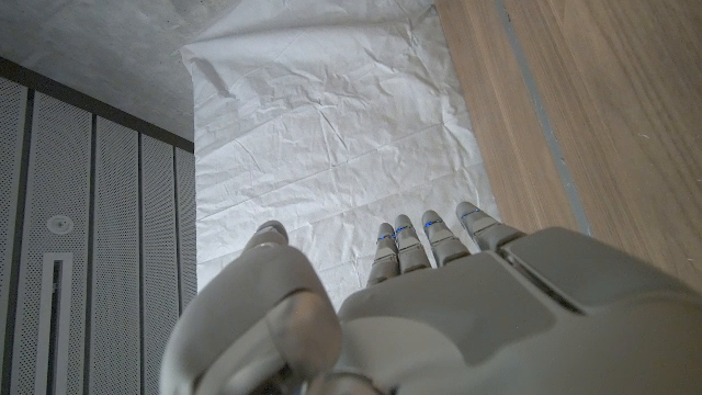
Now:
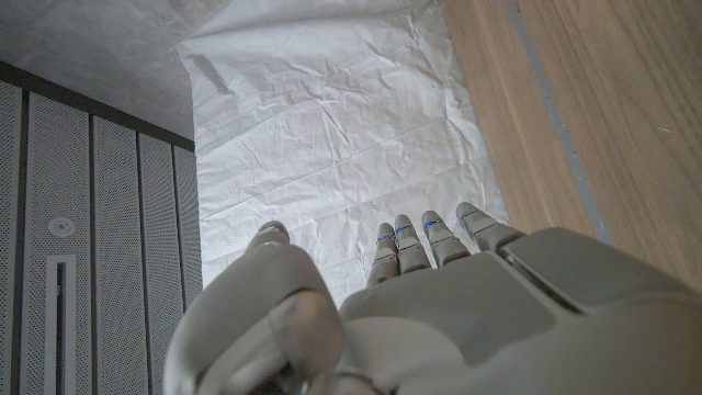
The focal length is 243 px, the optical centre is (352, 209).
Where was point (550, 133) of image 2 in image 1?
[539, 140]
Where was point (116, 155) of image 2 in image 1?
[118, 155]
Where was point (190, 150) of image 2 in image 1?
[190, 152]
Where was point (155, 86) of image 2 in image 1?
[158, 88]
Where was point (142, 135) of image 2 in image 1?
[144, 136]
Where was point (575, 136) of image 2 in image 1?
[562, 143]
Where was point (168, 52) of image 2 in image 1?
[172, 55]
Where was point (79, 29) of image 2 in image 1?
[86, 31]
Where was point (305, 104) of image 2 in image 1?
[304, 109]
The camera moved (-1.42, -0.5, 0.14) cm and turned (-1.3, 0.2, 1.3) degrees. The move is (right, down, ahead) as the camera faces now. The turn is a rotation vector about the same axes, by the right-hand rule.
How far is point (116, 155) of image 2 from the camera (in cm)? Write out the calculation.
Match in image 1: (118, 155)
Lens distortion: small
Without the rotation = (118, 155) rotated by (1.3, -0.2, -1.3) degrees = (114, 154)
Shift in x = 114 − 116 = -2 px, too small to triangulate
Depth ≈ 122.4 cm
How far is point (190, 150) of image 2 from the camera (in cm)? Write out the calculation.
Match in image 1: (190, 152)
Lens distortion: small
Without the rotation = (190, 152) rotated by (1.3, -0.2, -1.3) degrees = (187, 150)
Shift in x = 187 − 190 = -3 px, too small to triangulate
Depth ≈ 162.1 cm
